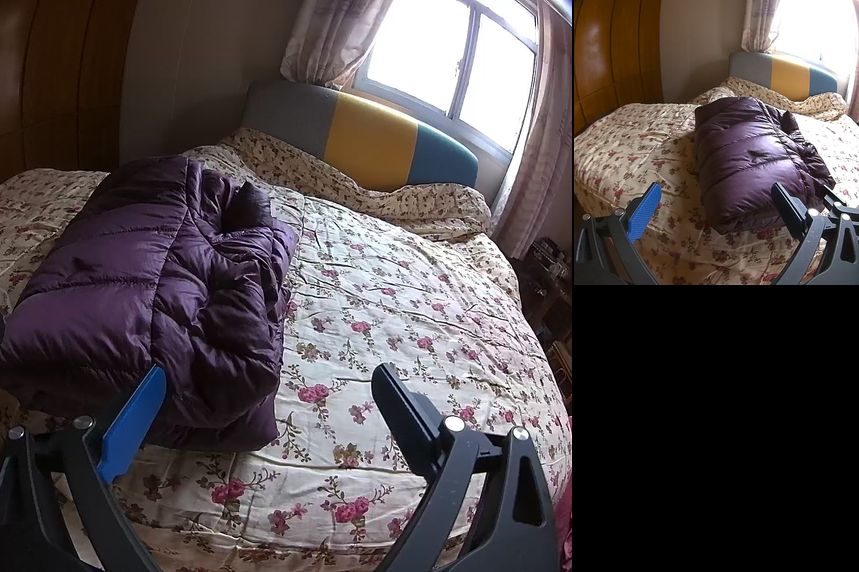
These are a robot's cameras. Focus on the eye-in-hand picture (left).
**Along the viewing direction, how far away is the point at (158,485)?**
Somewhere near 0.145 m.

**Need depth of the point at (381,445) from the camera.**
About 0.216 m.

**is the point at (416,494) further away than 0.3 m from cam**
No

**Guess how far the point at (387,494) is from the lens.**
It's about 0.175 m away.

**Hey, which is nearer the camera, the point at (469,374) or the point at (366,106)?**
The point at (469,374), it seems.

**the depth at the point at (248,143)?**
1.071 m, roughly.

